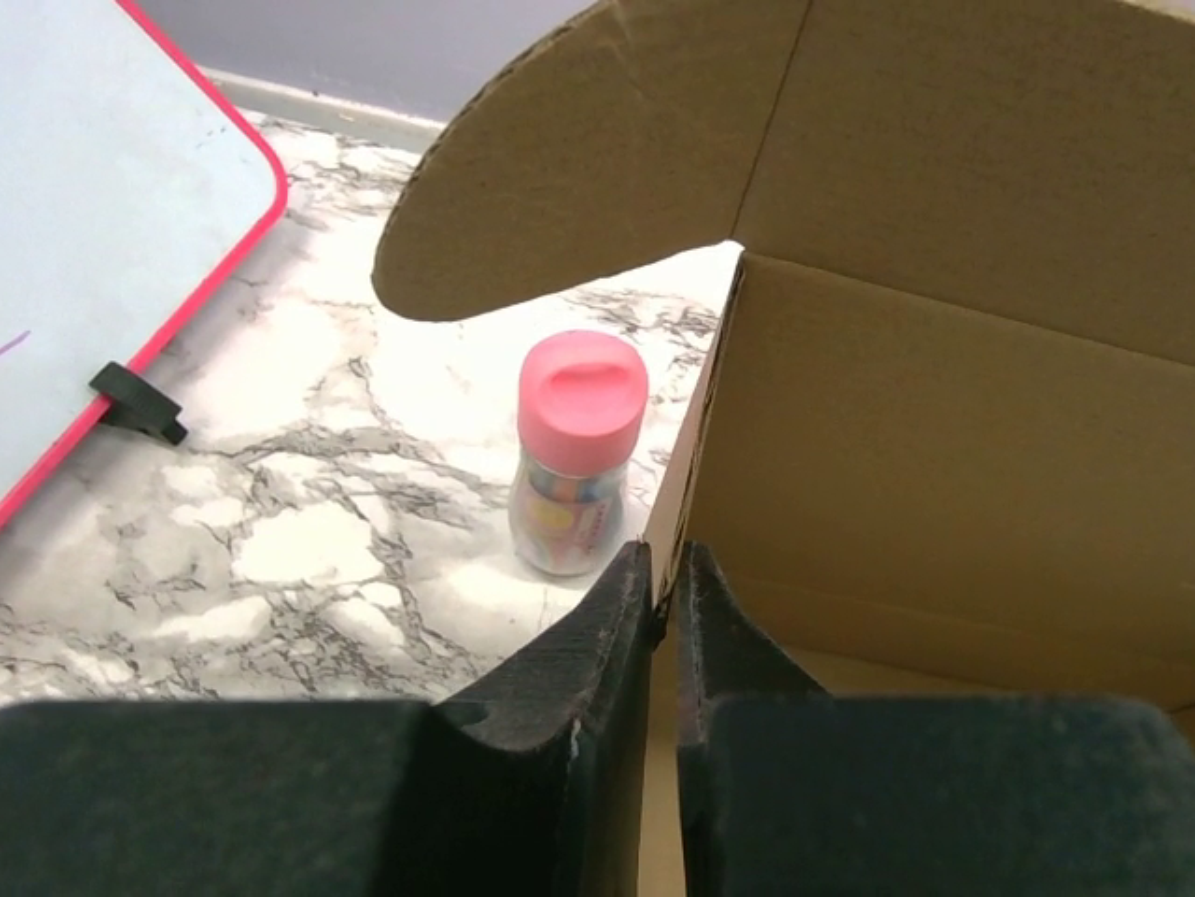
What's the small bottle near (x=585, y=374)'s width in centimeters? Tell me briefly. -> The small bottle near (x=585, y=374) has a width of 3.7cm.
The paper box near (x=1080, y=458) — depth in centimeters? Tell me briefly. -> From where the picture was taken, the paper box near (x=1080, y=458) is about 17.8cm away.
